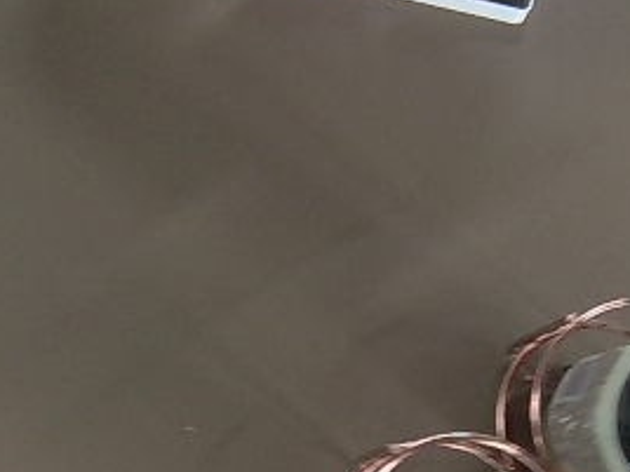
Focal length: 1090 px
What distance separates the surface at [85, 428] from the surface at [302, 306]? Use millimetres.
113
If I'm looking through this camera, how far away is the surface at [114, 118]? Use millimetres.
530
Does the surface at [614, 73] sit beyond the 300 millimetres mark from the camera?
Yes.
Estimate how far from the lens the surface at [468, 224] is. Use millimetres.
537
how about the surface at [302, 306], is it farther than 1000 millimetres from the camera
No.
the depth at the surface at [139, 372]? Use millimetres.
505
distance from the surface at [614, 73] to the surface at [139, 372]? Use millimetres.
281
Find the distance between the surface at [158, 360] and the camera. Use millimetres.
507
